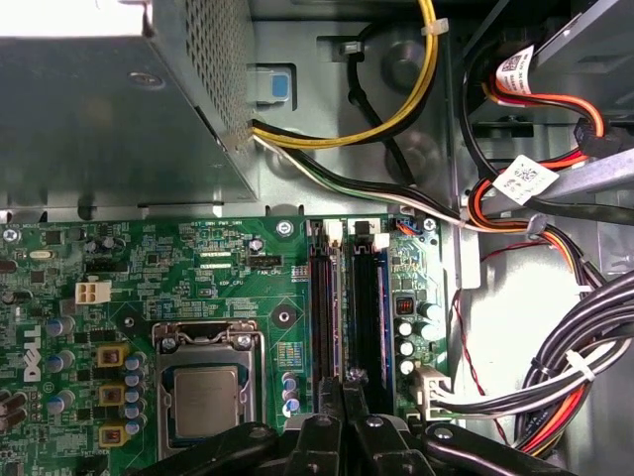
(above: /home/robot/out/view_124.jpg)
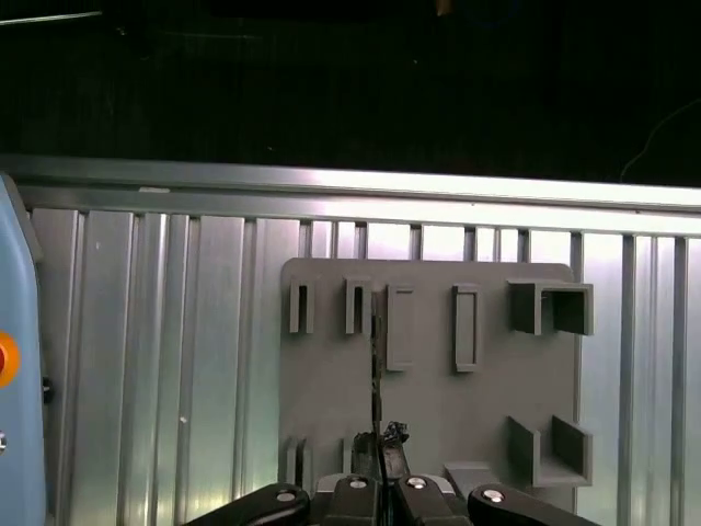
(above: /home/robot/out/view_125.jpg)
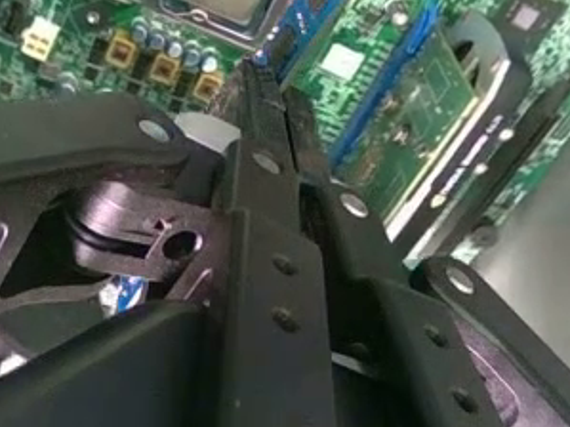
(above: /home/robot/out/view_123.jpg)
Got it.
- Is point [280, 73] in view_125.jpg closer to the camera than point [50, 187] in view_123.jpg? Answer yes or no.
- no
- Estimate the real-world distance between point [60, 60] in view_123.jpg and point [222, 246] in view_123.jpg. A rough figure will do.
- 22 centimetres
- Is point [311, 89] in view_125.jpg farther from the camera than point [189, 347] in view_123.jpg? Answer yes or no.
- yes
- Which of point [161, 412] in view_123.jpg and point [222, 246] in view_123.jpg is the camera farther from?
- point [222, 246] in view_123.jpg
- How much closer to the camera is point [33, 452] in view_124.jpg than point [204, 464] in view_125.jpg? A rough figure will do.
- 12 centimetres
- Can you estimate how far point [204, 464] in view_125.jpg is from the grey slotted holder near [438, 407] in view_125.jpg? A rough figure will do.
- 17 centimetres
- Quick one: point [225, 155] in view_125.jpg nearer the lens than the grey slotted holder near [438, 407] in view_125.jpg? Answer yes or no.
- no
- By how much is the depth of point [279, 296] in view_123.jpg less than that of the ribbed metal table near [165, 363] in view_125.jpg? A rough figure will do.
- 21 centimetres
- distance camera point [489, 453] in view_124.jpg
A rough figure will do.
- 9 centimetres
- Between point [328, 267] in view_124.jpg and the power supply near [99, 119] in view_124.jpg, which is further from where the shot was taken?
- point [328, 267] in view_124.jpg
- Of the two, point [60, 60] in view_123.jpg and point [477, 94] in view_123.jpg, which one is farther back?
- point [60, 60] in view_123.jpg
